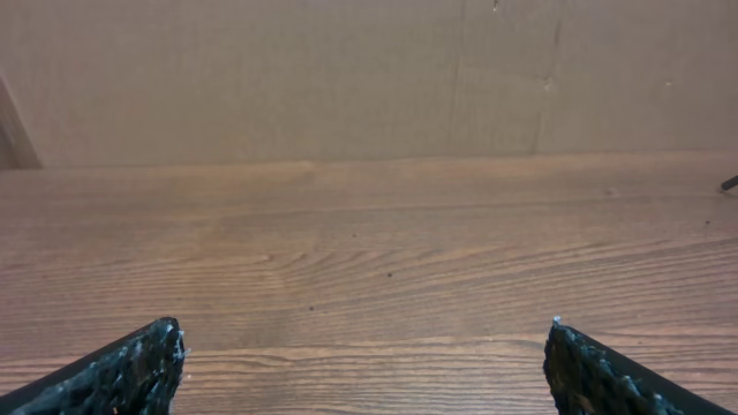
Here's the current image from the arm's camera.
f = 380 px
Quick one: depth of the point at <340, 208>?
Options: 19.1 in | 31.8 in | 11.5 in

19.1 in

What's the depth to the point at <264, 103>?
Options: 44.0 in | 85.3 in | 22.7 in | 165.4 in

22.7 in

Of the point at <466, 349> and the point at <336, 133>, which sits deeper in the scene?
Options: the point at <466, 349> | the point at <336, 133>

the point at <336, 133>

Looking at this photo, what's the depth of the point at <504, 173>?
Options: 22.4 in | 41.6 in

22.4 in

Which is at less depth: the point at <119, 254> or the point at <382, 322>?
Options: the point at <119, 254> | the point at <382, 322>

the point at <382, 322>

